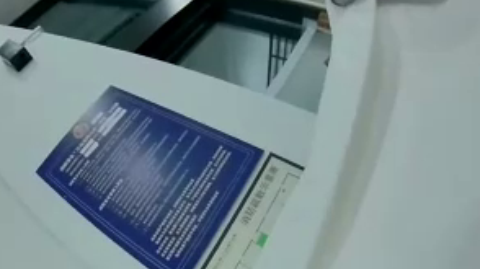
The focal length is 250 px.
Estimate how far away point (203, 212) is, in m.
0.439
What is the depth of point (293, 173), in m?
0.456
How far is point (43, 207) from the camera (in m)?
0.482
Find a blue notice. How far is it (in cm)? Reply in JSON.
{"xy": [152, 180], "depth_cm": 47.9}
